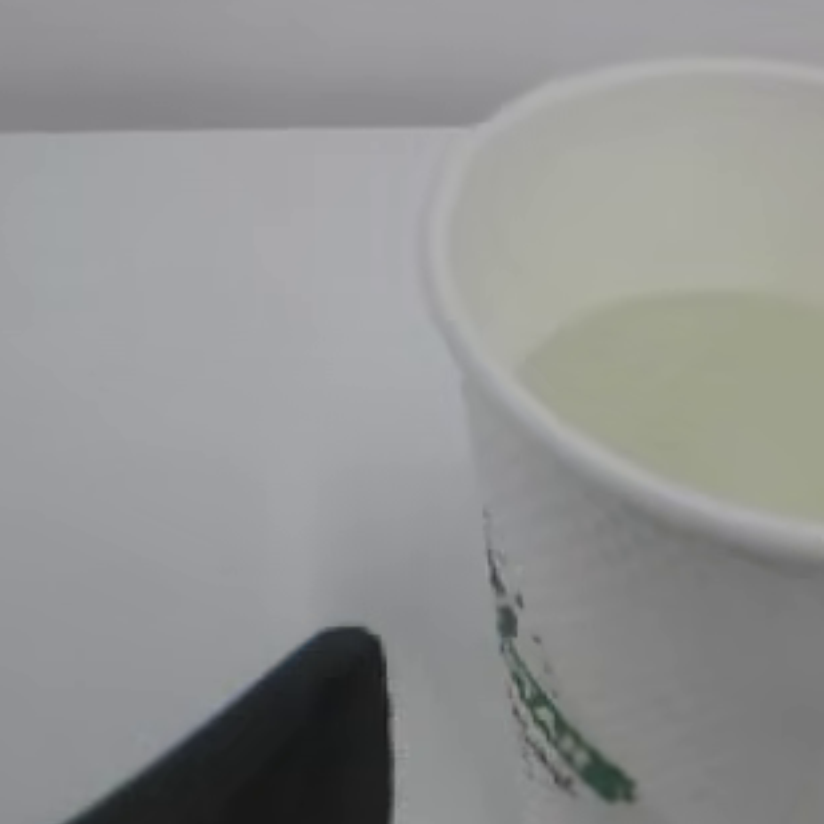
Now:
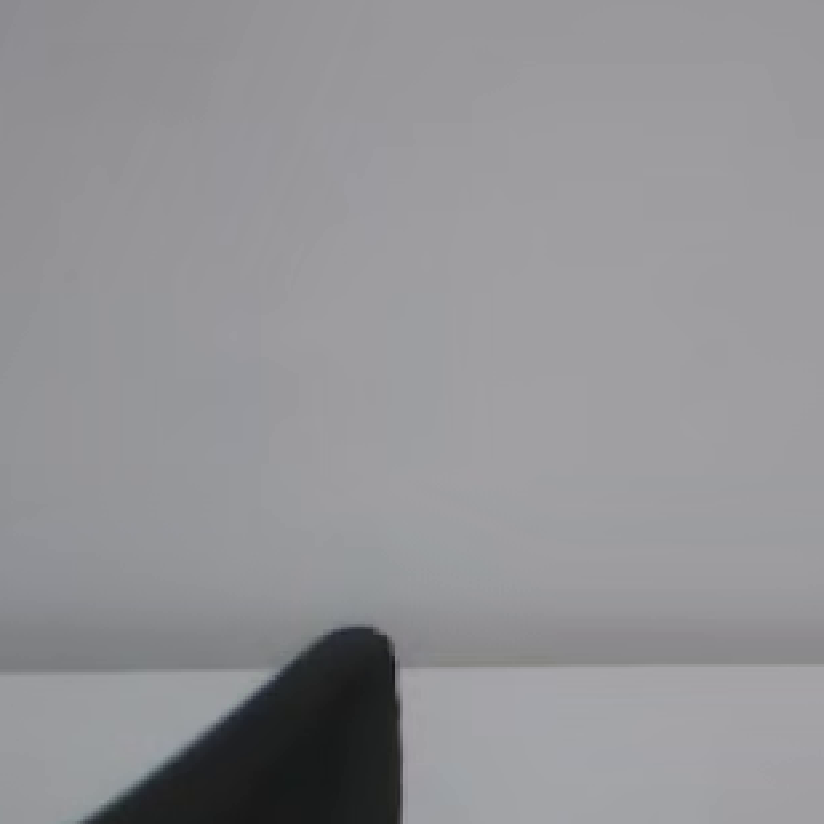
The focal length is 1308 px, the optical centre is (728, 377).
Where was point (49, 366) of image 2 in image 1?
out of view
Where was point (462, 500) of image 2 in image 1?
out of view
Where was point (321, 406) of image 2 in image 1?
out of view
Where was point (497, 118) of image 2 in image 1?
out of view
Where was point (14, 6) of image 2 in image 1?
out of view
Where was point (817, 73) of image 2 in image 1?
out of view
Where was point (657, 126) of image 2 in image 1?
out of view
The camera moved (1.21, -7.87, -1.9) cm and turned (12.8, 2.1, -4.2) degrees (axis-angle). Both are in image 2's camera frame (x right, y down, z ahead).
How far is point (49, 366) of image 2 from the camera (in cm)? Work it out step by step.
Same point in image 1: out of view, so can't triangulate
Estimated depth ≈ 35.5 cm
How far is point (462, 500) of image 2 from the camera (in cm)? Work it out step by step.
Same point in image 1: out of view, so can't triangulate
Estimated depth ≈ 40.6 cm
